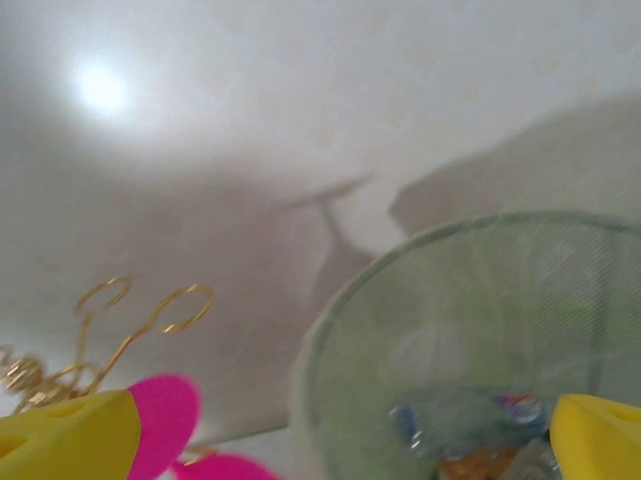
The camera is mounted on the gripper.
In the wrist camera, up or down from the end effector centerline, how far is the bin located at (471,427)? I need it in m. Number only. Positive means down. 0.245
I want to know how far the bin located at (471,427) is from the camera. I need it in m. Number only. 0.397
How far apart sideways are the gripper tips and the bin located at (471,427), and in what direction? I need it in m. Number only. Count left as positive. -0.120
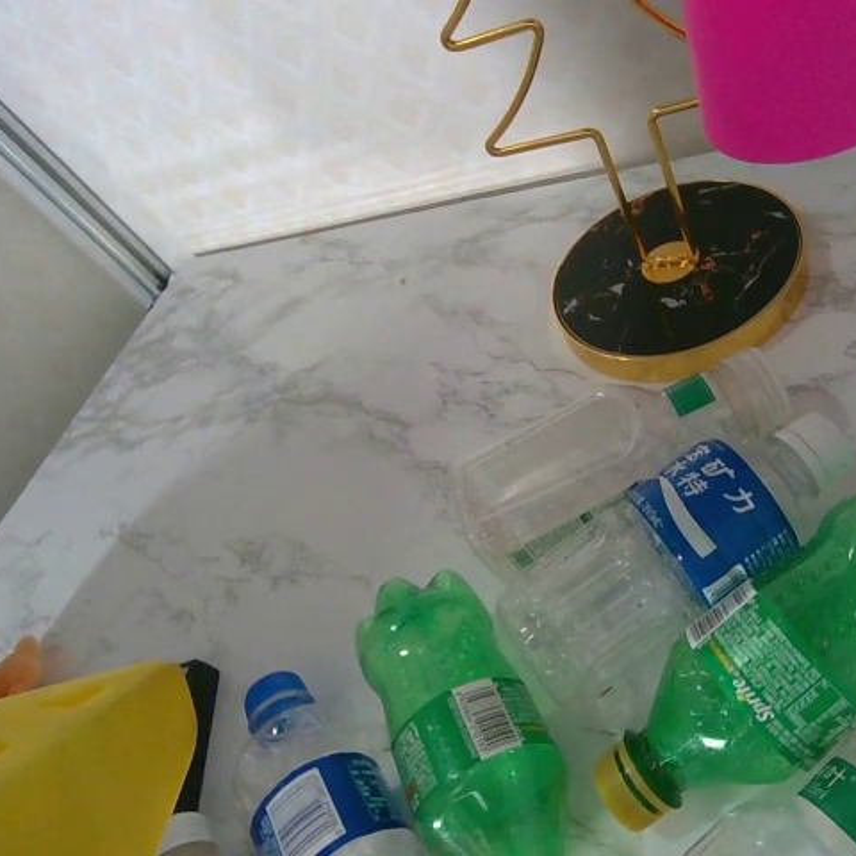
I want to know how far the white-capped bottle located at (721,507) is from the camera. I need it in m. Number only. 0.272
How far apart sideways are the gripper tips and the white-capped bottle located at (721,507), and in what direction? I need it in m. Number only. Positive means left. -0.071
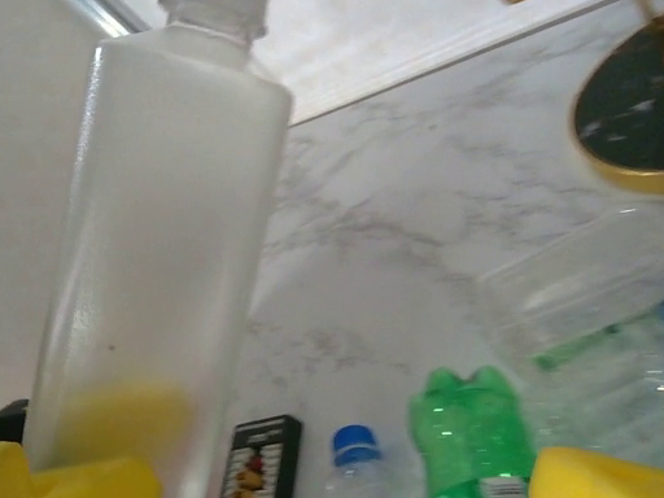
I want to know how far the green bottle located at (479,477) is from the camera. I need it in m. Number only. 0.231
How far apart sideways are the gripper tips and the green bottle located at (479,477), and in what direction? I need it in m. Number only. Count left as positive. -0.090
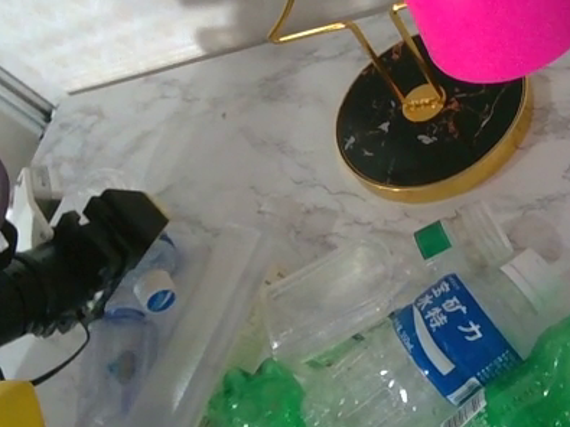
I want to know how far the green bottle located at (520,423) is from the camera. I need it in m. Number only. 0.260
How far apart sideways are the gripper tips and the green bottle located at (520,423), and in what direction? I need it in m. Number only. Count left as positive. -0.092
